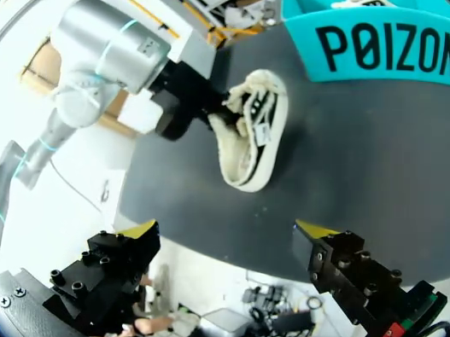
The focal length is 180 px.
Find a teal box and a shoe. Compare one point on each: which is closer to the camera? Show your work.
Teal box: pixel (352, 46), depth ≈ 19.8 cm
Shoe: pixel (257, 93), depth ≈ 28.5 cm
Compare the depths: 19.8 < 28.5
Closer: teal box
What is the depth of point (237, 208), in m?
0.330
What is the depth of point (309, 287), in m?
0.662
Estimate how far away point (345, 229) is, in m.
0.205
